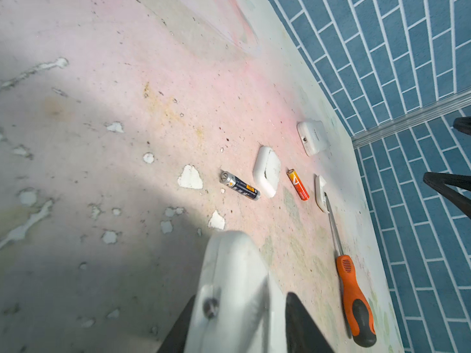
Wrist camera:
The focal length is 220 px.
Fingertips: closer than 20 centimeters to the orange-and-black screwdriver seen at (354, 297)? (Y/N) N
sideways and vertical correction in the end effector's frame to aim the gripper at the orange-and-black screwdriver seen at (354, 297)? right by 15.1 centimeters, down by 17.2 centimeters
